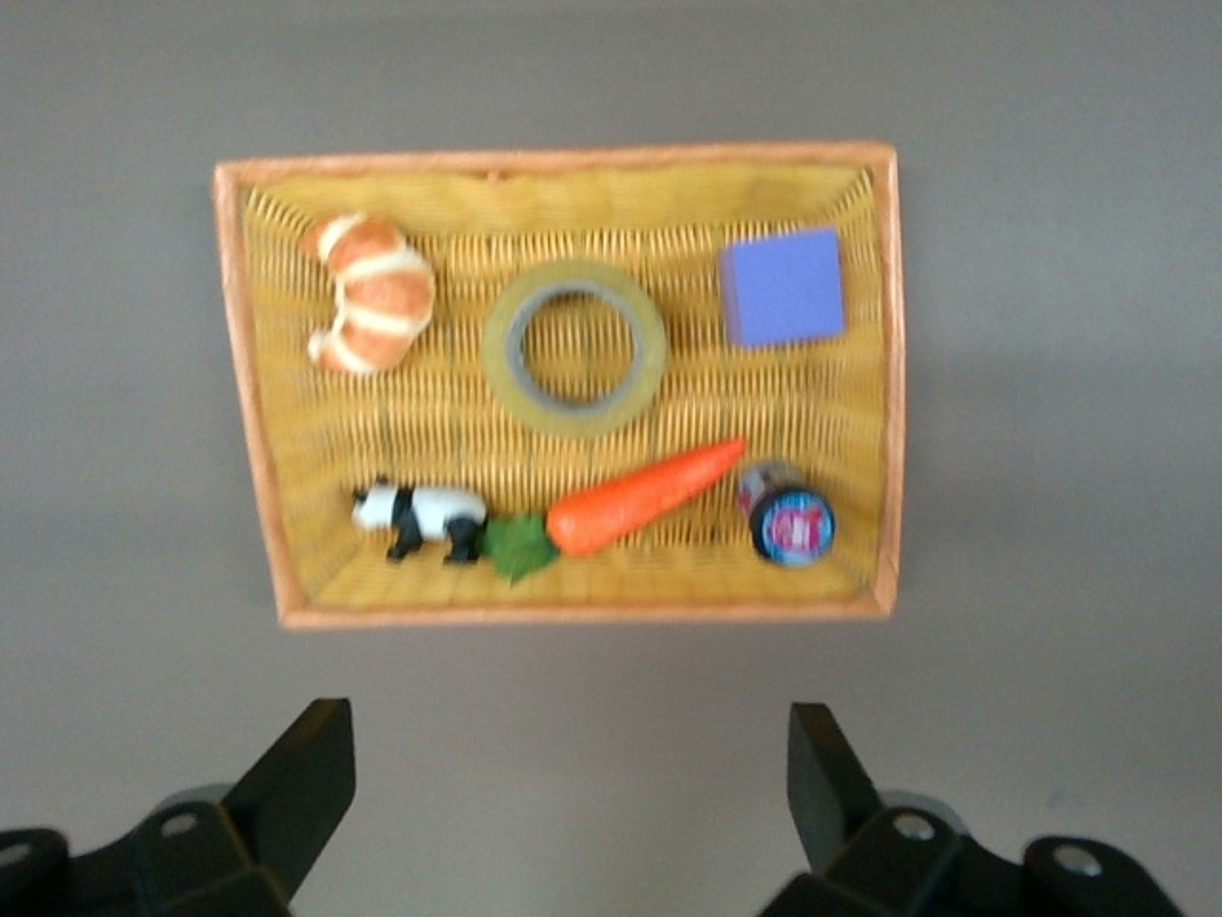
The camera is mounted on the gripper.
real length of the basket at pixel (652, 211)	398mm.
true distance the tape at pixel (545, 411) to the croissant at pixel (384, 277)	125mm.
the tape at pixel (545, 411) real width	113mm.
